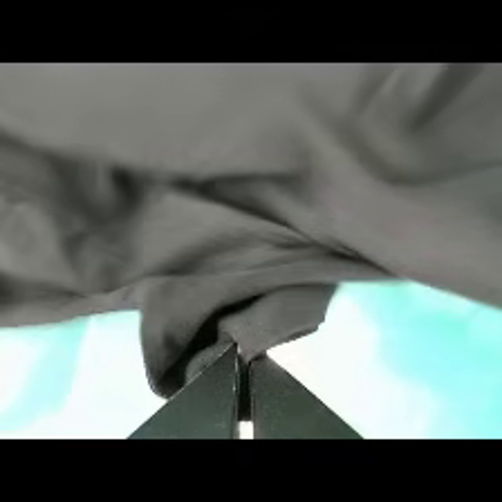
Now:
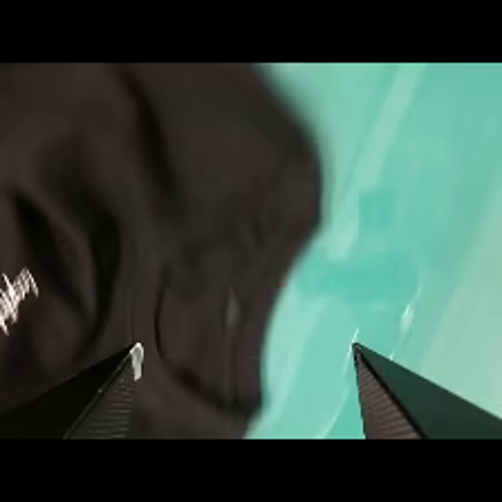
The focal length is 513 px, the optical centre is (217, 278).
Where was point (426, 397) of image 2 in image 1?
on the gripper
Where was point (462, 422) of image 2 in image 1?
on the gripper
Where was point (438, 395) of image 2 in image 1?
on the gripper
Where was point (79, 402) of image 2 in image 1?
on the gripper
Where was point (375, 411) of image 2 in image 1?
on the gripper
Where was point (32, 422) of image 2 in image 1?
on the gripper
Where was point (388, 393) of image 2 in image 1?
on the gripper
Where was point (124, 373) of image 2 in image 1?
on the gripper
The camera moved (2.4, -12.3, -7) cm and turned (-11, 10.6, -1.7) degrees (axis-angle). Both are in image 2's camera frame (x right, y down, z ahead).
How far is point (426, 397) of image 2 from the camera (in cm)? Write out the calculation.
In image 1: it moves with the camera, so can't triangulate
Depth by eye ≈ 12.5 cm
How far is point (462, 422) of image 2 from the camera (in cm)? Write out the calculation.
In image 1: it moves with the camera, so can't triangulate
Depth by eye ≈ 11.1 cm
